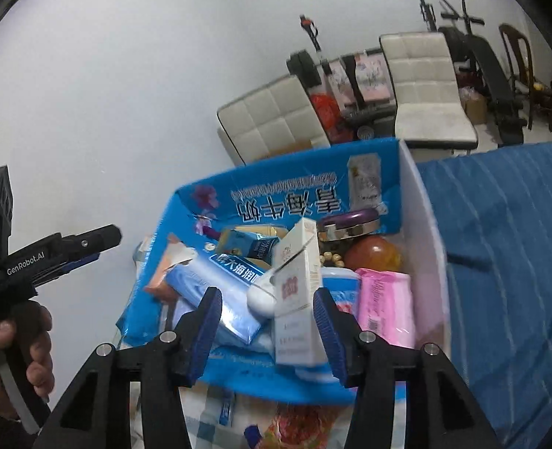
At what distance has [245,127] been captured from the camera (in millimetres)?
904

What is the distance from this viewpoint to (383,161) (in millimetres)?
235

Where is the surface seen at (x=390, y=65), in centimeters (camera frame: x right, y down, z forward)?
(57.7, -79.2, 80.2)

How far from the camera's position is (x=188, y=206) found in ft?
1.177

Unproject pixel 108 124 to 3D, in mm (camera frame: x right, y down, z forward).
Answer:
(-532, -328, 523)

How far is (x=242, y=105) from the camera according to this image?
2.709 ft

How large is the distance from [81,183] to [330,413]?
0.750m

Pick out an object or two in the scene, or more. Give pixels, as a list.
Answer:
- purple round tin (349, 222)
- pink wrapped packet (383, 305)
- white cigarette pack (298, 297)

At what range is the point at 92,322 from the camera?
1.398 ft

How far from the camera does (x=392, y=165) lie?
0.766 feet

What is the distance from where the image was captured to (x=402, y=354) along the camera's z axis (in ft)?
0.209

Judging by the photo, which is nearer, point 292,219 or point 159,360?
point 159,360

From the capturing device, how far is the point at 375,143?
227 mm

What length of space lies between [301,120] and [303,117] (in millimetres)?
13

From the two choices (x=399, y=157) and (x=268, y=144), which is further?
(x=268, y=144)

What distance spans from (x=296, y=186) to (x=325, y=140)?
2.188 feet

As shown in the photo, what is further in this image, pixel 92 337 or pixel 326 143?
pixel 326 143

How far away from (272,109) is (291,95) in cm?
9.7
